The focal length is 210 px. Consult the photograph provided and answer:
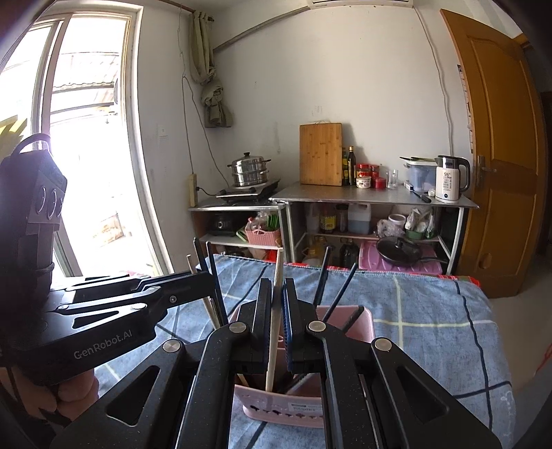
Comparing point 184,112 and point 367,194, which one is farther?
point 184,112

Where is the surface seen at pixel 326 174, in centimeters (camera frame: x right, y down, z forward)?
(35.5, -39.0, 138.0)

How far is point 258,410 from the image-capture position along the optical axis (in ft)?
0.629

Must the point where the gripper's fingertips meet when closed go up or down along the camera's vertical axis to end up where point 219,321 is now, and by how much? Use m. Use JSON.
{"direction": "down", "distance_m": 0.047}

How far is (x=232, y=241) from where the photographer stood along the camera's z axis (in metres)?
1.434

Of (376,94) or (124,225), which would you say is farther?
(124,225)

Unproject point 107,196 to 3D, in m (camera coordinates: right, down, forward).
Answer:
(-2.541, -0.548, 2.465)

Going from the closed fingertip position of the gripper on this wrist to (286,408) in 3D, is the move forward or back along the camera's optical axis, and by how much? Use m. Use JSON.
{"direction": "forward", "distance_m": 0.037}

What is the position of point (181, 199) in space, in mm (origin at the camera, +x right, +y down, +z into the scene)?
(-644, -228, 1367)

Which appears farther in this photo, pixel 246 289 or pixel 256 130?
pixel 256 130

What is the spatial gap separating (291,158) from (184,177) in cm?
78.3

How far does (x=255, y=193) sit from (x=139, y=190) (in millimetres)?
752

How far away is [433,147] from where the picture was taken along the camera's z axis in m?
1.052

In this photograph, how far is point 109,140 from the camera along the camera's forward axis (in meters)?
2.204

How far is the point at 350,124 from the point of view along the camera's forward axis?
1.248m

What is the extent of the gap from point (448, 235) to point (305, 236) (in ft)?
3.309

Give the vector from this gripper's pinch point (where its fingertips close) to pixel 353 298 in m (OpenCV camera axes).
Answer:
(0.159, 0.098, 0.265)

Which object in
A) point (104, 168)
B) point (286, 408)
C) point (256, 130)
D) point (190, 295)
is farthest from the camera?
point (104, 168)

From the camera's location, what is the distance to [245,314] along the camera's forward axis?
0.091 m

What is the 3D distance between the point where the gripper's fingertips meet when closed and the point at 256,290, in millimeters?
355

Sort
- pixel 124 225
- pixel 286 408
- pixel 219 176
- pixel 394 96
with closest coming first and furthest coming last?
pixel 286 408 → pixel 394 96 → pixel 219 176 → pixel 124 225

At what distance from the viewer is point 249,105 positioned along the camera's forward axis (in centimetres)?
145.3

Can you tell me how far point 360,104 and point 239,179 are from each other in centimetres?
98.4

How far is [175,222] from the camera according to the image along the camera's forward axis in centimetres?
134.5

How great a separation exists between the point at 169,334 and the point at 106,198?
327.6cm

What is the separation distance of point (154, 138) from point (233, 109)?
2.351 feet

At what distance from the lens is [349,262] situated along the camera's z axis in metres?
1.458
